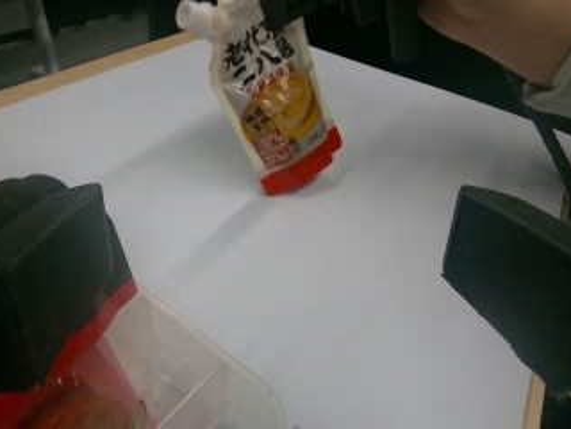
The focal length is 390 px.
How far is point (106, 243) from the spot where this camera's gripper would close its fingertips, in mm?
44

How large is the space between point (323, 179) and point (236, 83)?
12.4 centimetres

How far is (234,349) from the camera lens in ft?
0.758

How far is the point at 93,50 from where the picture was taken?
197.8 centimetres

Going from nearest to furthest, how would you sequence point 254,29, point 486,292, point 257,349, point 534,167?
1. point 486,292
2. point 257,349
3. point 254,29
4. point 534,167

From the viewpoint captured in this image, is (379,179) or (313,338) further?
(379,179)

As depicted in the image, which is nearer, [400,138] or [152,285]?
[152,285]

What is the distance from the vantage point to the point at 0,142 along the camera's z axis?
33.7 centimetres

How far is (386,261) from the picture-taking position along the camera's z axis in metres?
0.302

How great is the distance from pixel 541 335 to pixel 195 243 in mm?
240

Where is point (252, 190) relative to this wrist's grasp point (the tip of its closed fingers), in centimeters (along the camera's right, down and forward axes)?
(-2.5, -1.7, 23.2)

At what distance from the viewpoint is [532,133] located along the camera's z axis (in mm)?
494

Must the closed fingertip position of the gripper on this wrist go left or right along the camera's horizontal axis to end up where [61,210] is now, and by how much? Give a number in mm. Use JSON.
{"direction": "left", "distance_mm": 41}

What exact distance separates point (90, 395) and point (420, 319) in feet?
0.682

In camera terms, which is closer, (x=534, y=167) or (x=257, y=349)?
(x=257, y=349)

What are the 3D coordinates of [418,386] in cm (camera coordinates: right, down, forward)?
(7.7, 10.1, 23.3)

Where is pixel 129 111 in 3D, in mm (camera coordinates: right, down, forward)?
(-170, -111, 407)

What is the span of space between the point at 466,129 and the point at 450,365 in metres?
0.322

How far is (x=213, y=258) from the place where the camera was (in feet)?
0.917

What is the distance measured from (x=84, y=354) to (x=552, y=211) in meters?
0.408

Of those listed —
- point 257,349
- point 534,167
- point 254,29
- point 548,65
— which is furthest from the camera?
point 534,167

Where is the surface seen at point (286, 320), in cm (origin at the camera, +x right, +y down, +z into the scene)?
(0.0, 6.9, 25.2)

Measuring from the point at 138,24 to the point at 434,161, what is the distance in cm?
247.7

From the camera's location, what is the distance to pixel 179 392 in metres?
0.202

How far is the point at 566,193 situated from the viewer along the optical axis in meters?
0.408

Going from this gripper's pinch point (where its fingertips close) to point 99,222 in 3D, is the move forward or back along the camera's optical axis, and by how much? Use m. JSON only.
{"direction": "back", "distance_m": 0.022}

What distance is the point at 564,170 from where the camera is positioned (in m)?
0.403
